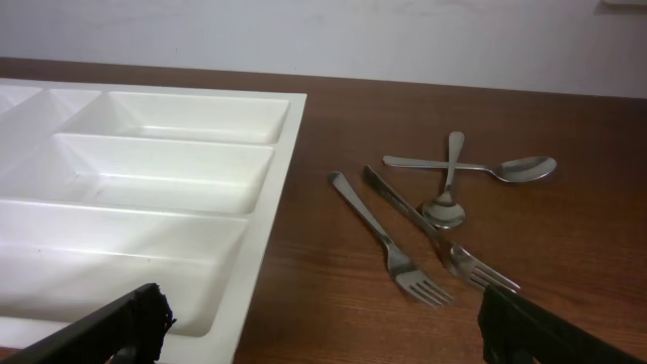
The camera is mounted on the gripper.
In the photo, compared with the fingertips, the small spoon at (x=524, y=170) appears higher.
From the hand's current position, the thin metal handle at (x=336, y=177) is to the right.
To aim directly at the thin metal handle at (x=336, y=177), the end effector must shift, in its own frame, down.
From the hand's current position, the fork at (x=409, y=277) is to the right.
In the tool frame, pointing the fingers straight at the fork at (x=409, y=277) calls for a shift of 74 mm right and 117 mm down.
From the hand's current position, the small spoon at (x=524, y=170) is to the right.
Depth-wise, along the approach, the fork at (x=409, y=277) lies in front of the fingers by 145 mm.
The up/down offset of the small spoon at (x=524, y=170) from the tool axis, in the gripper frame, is 69 mm down.
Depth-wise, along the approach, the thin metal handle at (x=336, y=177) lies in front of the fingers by 270 mm.
